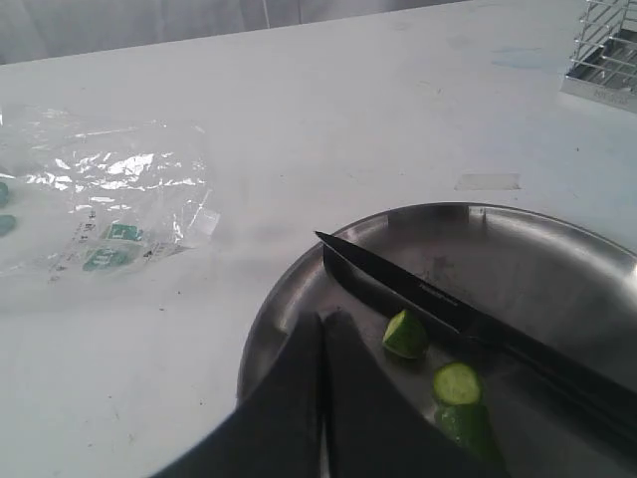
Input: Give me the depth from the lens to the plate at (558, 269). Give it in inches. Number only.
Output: 12
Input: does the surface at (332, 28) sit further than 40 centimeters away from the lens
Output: Yes.
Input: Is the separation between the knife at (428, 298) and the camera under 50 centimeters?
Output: Yes.
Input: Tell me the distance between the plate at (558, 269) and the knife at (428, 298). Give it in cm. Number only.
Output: 9
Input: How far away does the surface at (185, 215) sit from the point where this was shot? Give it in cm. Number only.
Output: 36
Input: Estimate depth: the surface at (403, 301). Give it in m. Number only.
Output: 0.30
